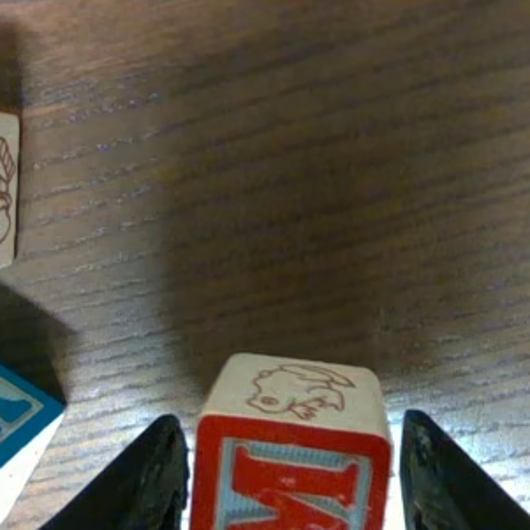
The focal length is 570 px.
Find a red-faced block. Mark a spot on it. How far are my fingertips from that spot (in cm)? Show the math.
Where the fingertips would meet: pixel (280, 464), depth ≈ 9.5 cm
Red-faced block: pixel (293, 432), depth ≈ 8.3 cm
Ahead = object depth − fingertip depth = 8.3 − 9.5 = -1.2 cm
Right of the fingertips ≈ 0.2 cm
Down from the fingertips ≈ -0.9 cm
Straight-line distance = √(ahead² + right² + down²) = √((-1.2)² + 0.2² + (-0.9)²) = 1.5 cm
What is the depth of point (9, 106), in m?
0.11
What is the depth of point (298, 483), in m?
0.08
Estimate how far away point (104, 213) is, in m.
0.12
